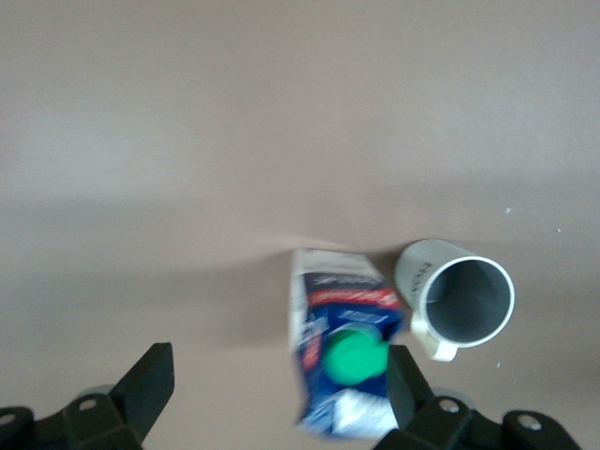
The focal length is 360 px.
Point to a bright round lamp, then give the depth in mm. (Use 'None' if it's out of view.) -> None
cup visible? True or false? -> true
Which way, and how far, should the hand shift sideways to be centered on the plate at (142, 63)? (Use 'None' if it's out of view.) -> None
